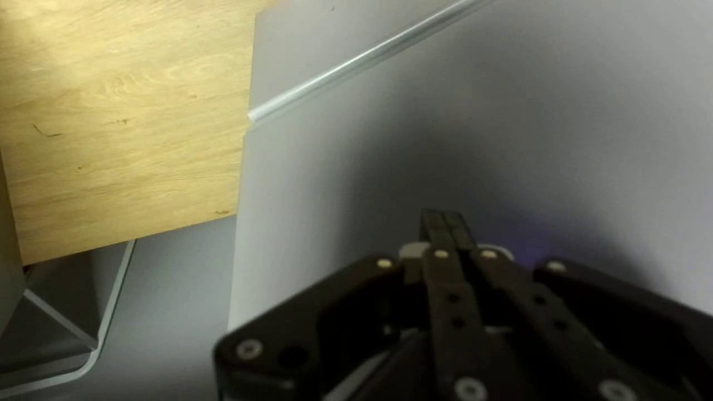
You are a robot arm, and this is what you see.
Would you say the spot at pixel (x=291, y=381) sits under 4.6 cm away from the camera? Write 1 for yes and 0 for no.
0

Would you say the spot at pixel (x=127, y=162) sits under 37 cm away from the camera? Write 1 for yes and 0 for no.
0

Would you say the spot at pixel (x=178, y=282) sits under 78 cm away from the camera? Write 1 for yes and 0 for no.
0

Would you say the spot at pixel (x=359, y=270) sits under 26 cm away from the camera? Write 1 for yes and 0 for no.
1

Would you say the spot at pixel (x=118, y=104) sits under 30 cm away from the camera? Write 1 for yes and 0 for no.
0

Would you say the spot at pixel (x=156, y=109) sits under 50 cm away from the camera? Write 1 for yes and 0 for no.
0

